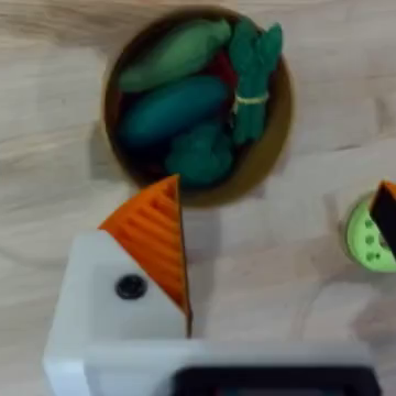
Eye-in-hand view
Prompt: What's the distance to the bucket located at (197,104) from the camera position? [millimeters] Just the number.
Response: 302

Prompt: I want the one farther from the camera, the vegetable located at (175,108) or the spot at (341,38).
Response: spot at (341,38)

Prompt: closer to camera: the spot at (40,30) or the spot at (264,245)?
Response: spot at (40,30)

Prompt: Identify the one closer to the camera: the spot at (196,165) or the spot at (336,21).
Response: spot at (196,165)

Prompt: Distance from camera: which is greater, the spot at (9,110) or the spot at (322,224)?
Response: spot at (322,224)

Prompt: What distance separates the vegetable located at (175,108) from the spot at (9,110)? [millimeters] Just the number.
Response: 160

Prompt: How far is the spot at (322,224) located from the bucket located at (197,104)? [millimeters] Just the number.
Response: 207

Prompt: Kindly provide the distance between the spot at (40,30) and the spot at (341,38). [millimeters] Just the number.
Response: 285

